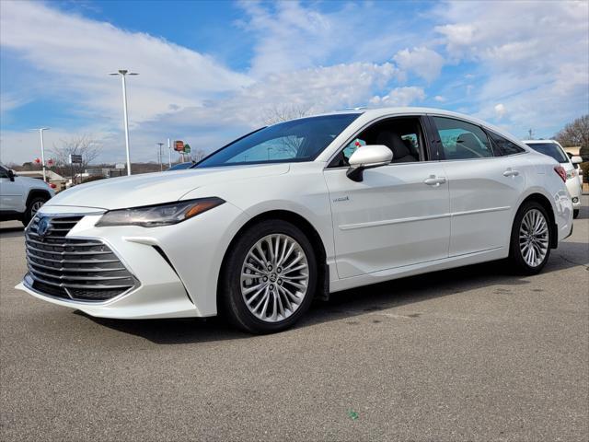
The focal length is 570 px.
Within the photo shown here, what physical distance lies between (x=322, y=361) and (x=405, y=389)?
0.58 meters

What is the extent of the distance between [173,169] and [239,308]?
1926mm

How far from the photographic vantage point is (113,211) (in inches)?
140

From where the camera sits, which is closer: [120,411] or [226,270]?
[120,411]

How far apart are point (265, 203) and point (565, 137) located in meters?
78.5

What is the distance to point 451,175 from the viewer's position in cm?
507

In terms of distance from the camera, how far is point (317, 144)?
4.58m

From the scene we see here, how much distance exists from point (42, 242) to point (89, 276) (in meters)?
0.55

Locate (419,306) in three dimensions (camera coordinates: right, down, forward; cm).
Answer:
(102, 70, 469)

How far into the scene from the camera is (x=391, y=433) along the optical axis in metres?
2.46

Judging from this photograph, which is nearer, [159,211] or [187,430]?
[187,430]

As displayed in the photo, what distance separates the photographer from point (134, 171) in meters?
42.0

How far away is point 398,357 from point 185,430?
143 centimetres

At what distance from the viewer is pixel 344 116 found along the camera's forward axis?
4.90 meters

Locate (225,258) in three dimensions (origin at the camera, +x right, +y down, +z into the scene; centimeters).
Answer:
(-45, 24, 373)

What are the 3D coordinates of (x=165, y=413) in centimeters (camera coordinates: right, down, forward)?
(-60, 90, 267)

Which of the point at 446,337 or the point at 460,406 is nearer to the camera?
the point at 460,406

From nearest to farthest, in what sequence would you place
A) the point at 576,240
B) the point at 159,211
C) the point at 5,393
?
1. the point at 5,393
2. the point at 159,211
3. the point at 576,240

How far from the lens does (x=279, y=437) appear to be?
7.98 ft

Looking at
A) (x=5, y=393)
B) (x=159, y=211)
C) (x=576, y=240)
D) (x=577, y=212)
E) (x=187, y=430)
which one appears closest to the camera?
(x=187, y=430)

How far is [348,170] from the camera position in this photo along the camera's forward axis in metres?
4.35

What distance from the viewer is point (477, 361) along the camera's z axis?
11.0ft

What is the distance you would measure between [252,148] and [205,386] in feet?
8.30
